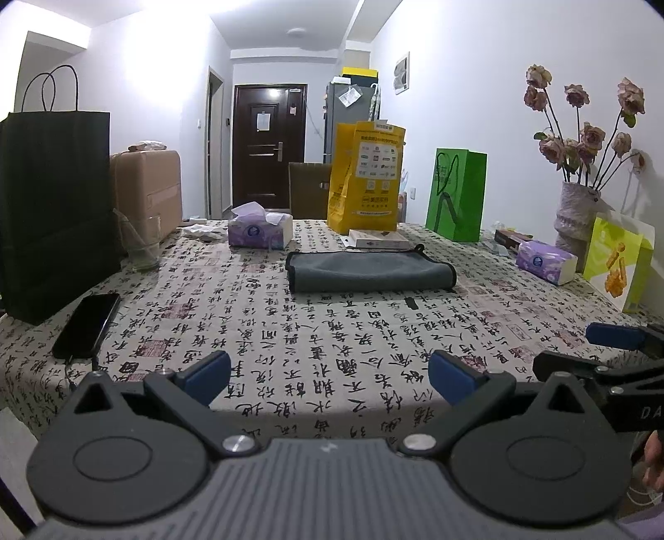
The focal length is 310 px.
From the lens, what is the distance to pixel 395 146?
76.3 cm

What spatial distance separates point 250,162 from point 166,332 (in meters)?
4.842

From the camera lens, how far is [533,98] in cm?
58.1

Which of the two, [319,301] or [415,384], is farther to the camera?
[319,301]

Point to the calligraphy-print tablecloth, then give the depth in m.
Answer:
[332,337], 0.379 m

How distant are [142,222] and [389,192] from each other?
615 mm

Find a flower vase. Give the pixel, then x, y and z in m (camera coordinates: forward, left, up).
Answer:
(577, 215), at (0.618, -0.657, 0.163)

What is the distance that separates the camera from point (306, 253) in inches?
25.06

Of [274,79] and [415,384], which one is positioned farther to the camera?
[274,79]

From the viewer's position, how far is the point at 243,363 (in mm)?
320

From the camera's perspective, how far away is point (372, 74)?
9.718 ft

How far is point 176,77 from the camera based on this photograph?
2288 millimetres

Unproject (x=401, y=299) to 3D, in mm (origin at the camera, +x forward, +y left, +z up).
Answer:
(487, -115, -35)

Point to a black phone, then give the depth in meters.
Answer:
(87, 320), 0.337 meters

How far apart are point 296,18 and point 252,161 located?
2425mm

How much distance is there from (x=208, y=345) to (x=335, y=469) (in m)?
0.329

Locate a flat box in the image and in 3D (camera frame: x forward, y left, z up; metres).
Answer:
[376, 238], at (0.728, -0.109, 0.092)

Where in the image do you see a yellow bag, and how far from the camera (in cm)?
(365, 178), 76.8 cm

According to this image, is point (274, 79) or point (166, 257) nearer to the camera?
point (166, 257)

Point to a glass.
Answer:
[143, 242]

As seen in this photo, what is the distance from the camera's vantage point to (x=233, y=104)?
4314 millimetres

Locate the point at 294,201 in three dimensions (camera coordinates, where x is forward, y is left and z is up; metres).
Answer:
(1.503, 0.176, 0.377)

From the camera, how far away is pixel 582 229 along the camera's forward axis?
61.4 centimetres
